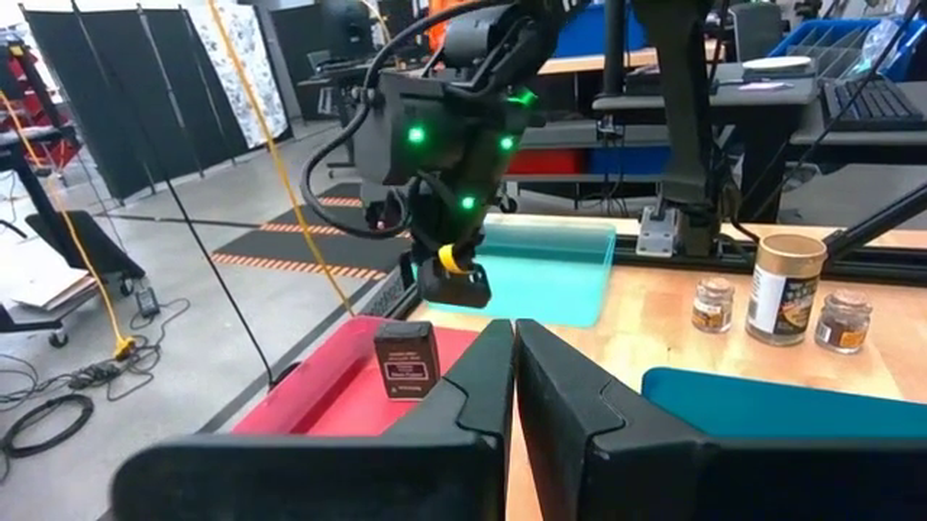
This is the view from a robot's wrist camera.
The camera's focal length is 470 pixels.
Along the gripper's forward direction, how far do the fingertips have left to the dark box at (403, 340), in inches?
Roughly 12.3 in.
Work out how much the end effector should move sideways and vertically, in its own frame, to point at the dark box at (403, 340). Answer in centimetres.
Left by 7.4 cm / down by 17.2 cm.
